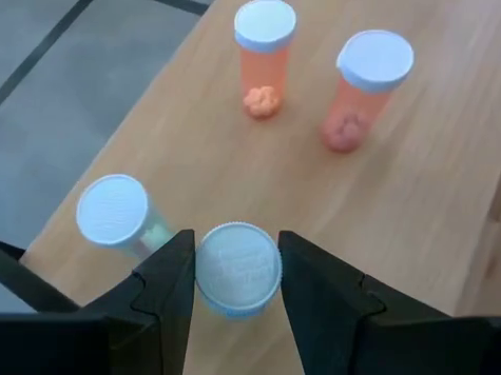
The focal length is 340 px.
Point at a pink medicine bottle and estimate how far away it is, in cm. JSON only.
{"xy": [376, 58], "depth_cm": 13.2}
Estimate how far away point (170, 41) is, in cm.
151.3
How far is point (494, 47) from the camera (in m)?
0.196
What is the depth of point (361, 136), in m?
0.173
